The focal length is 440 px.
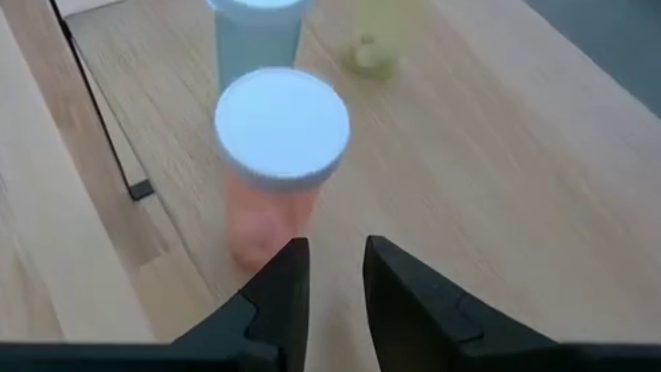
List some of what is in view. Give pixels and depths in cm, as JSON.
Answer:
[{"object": "pale blue bottle", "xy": [259, 11], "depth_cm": 10.2}, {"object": "orange medicine bottle", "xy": [273, 173], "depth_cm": 8.1}]

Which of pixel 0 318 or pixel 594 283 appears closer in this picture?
pixel 594 283

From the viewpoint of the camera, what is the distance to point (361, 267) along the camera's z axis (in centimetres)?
13.9

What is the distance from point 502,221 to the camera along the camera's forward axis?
0.16m

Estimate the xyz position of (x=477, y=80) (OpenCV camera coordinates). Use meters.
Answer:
(0.061, -0.045, 0.188)

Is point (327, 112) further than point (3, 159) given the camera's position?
No

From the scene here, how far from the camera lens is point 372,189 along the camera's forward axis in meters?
0.15

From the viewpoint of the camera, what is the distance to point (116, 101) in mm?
152

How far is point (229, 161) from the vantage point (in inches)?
3.27

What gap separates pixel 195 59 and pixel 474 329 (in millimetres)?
146

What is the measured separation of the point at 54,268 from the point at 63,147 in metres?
0.09

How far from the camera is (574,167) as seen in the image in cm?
17.4

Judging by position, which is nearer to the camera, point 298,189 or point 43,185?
point 298,189

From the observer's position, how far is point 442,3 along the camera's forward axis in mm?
210

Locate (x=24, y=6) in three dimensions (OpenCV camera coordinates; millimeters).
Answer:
(-266, -157, 355)

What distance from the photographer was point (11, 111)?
0.30 m

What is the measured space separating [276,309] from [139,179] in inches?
10.25

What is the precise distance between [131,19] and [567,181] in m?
0.18
